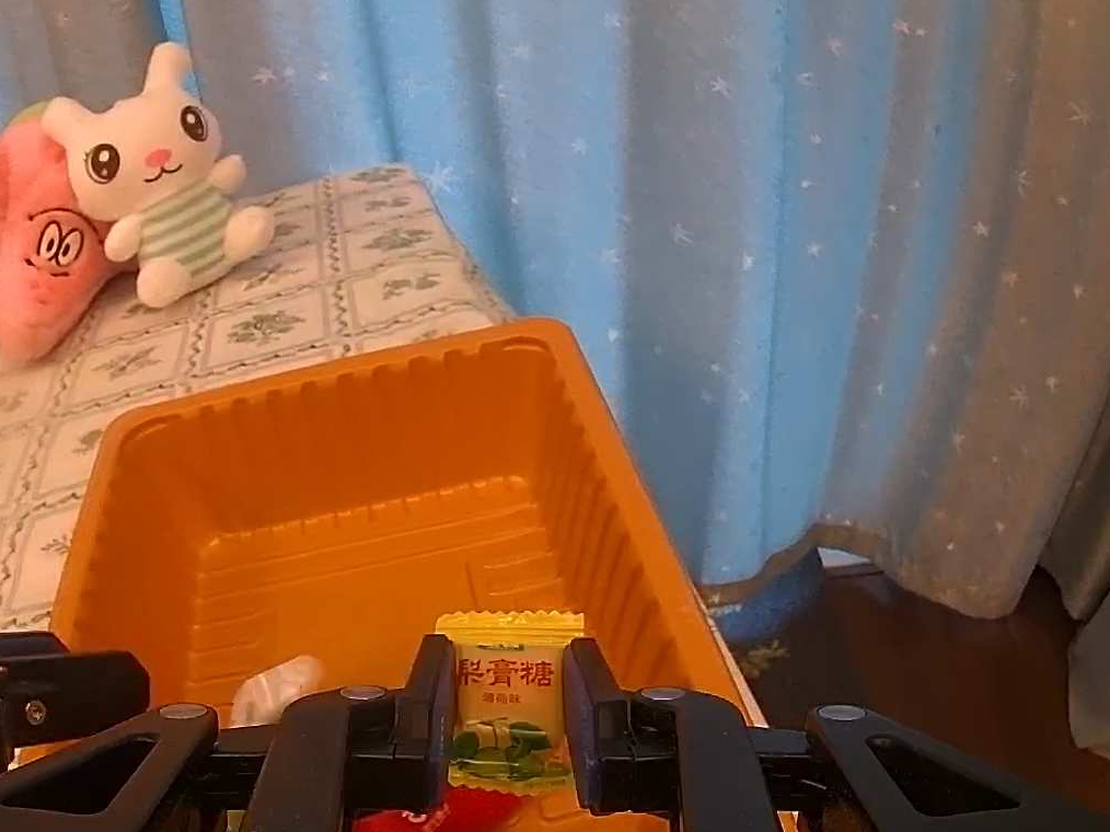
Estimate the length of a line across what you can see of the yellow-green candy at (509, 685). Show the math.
Actual size ~ 3.2 cm
Edges: (509, 611), (509, 793)
Apparent size = 793 - 611 = 182 px
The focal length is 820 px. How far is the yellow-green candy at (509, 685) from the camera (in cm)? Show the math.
Depth = focal length * actual size / apparent size = 820 * 3.2 / 182 = 14.4 cm
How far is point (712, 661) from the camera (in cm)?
21.7
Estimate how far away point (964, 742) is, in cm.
99.9
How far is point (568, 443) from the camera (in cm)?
32.5
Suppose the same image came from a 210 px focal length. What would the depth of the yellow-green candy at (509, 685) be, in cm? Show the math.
Depth = focal length * actual size / apparent size = 210 * 3.2 / 182 = 3.7 cm
